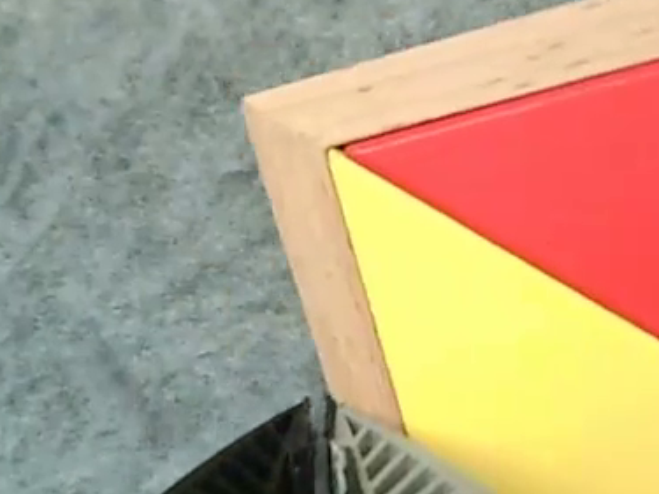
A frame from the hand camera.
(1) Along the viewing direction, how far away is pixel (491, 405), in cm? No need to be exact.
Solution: 11cm
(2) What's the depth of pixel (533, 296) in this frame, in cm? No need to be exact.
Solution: 11cm
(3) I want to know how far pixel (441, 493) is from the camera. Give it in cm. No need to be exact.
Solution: 10cm
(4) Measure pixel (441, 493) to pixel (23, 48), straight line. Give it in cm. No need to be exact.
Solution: 8cm
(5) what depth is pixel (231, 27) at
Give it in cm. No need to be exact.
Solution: 11cm
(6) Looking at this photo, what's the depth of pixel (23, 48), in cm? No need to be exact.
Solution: 11cm
